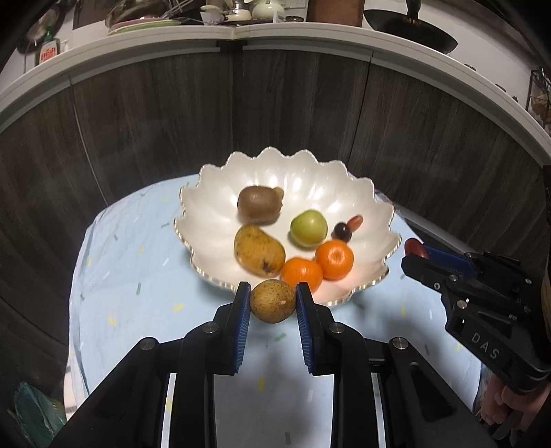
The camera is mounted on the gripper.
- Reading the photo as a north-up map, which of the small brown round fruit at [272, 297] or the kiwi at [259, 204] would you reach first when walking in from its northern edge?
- The kiwi
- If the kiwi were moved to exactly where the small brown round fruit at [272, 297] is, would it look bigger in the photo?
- Yes
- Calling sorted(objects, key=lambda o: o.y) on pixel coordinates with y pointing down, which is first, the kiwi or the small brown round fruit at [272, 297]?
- The kiwi
